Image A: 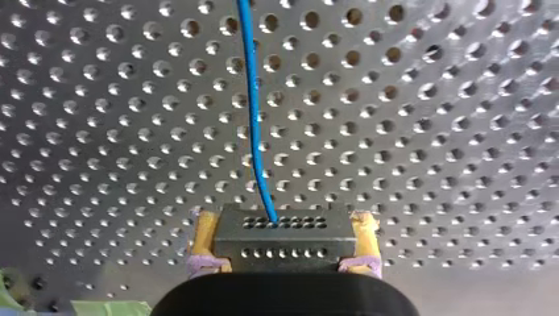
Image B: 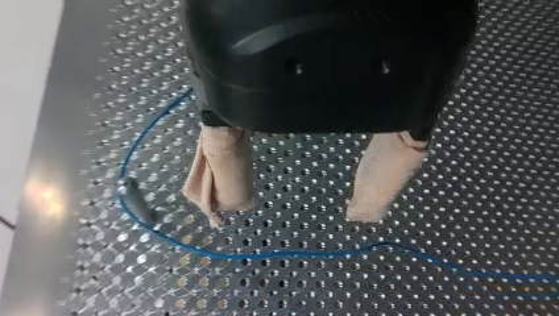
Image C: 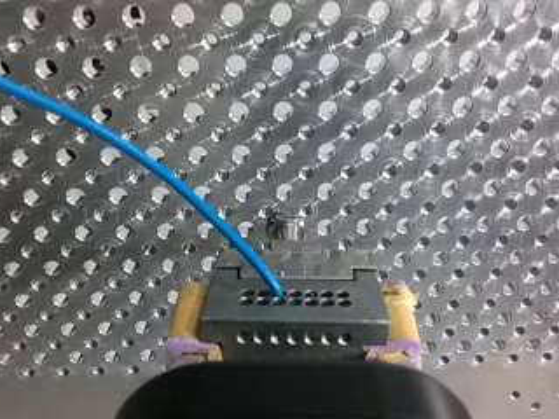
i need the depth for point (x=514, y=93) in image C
233mm

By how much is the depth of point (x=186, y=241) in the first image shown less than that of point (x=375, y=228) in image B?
159mm

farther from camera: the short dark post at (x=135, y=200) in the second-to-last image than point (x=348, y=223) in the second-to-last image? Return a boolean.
false

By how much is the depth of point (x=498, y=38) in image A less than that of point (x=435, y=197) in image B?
287mm

